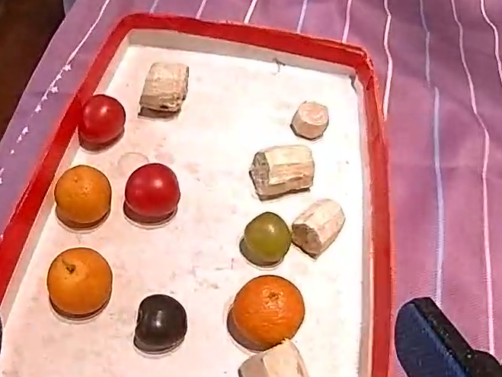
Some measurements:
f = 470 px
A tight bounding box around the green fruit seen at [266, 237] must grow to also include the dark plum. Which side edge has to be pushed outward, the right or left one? Left.
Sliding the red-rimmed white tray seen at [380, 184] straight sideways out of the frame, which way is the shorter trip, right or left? Right.
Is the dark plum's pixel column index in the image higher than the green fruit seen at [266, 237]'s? No.
